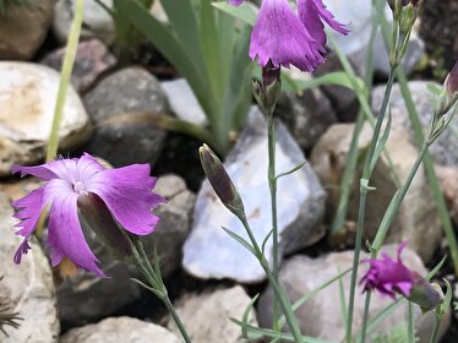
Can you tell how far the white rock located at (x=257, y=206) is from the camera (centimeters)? I'd say 50.9 cm.
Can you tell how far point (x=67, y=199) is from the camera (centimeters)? I'd say 33.1 cm.
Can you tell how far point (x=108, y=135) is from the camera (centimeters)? I'd say 50.6 cm.
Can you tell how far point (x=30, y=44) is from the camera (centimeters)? I'd say 53.5 cm.
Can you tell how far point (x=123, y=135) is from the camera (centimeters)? I'd say 50.7 cm.
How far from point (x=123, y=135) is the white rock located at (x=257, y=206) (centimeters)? Around 6.0 cm, point to point.
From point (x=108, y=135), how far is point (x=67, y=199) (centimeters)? Around 18.2 cm.
